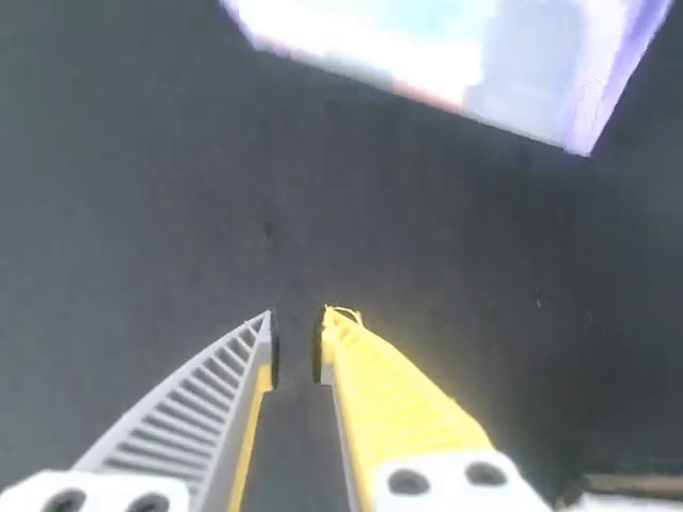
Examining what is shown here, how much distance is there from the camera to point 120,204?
0.356 m

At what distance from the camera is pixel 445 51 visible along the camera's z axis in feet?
0.905

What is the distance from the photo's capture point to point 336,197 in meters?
0.304

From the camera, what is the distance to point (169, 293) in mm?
343

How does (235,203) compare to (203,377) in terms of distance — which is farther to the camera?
(235,203)

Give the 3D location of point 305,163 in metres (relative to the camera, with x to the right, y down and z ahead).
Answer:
(-0.016, -0.055, 0.311)

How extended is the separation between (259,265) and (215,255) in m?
0.035

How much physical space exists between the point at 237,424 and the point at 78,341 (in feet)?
1.074

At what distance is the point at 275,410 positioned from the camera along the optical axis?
31.4 centimetres

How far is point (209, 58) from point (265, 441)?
0.847 feet

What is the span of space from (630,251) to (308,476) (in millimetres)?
226

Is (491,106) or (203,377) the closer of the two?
(203,377)

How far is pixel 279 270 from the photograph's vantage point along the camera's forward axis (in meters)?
0.317

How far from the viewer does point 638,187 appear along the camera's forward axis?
0.814 feet

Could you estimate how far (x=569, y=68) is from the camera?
10.07 inches

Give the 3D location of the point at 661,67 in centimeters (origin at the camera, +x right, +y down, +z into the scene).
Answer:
(16.6, -9.1, 24.3)

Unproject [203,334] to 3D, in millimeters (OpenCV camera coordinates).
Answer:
(-87, 58, 333)

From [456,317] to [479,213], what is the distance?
6.0 centimetres

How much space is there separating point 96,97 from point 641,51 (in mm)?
348

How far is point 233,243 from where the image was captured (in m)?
0.328
